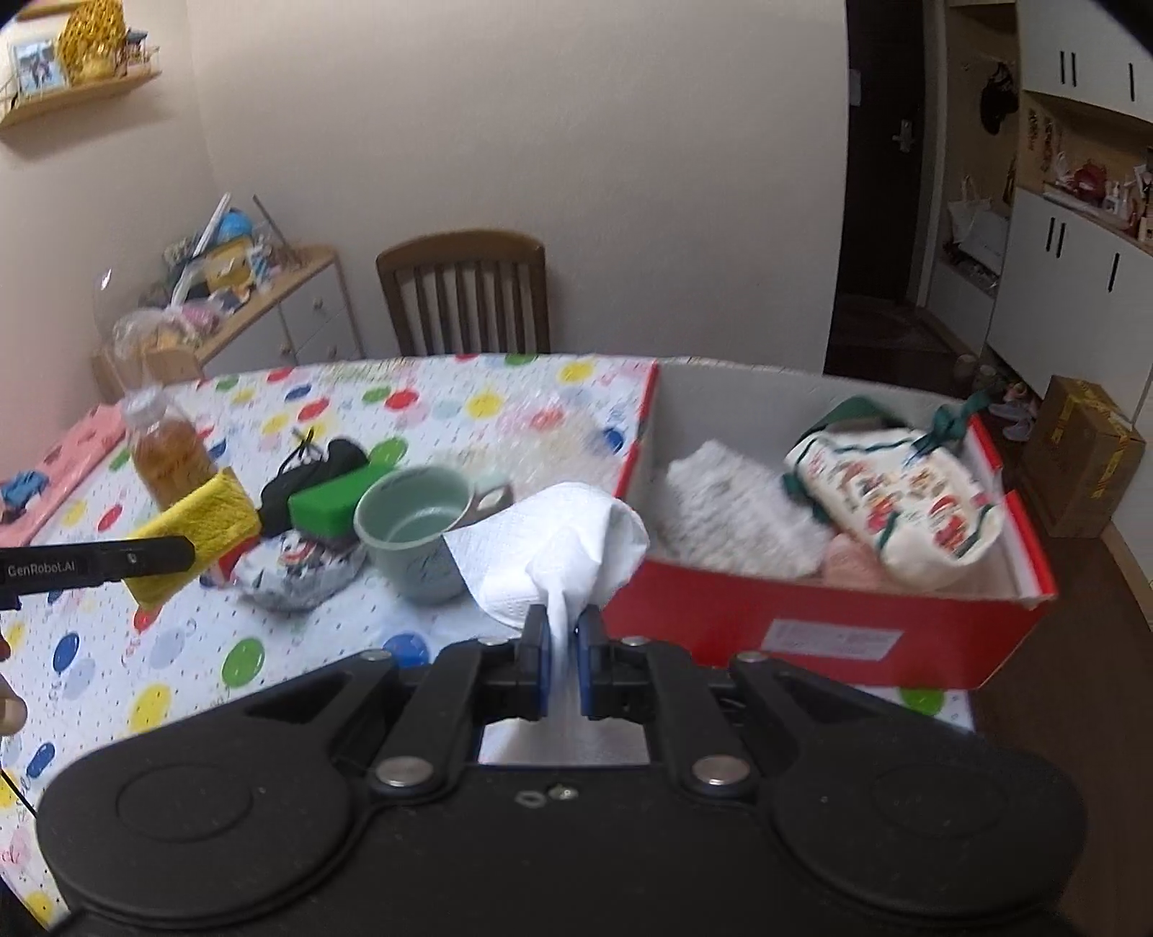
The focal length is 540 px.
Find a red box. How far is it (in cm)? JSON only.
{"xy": [874, 638], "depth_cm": 26.1}
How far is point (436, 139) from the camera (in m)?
1.036
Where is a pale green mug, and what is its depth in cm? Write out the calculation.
Position in the image: (402, 518)
Endpoints: (391, 582), (453, 469)
Size in pixels = √((453 − 391)² + (582 − 469)²) = 129 px
Physical size ≈ 9.6 cm
Depth = focal length × physical size ÷ size in pixels = 540 × 9.6 ÷ 129 = 40.2 cm
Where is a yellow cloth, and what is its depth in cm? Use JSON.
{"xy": [217, 515], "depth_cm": 23.9}
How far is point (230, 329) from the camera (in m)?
0.885
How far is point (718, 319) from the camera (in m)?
1.285
